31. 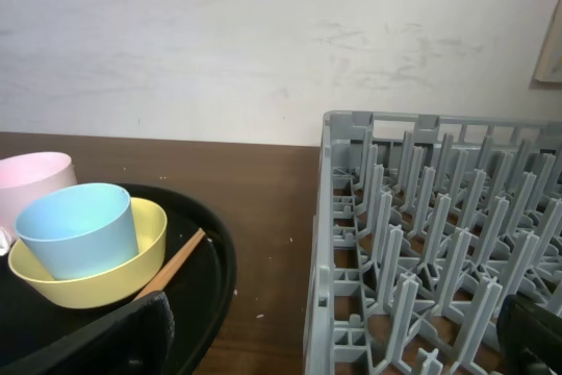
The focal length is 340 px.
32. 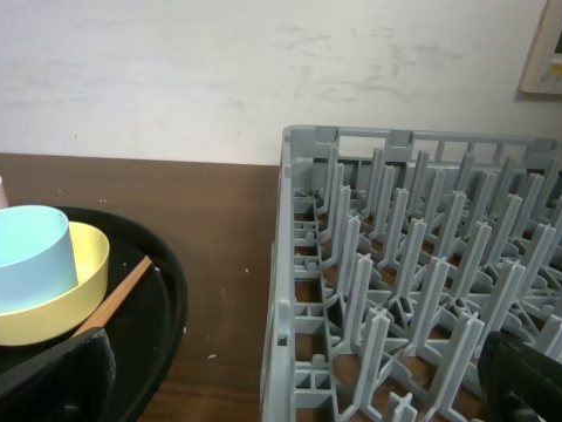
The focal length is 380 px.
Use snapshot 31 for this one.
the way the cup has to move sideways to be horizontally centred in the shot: right.
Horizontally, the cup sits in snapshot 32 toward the left.
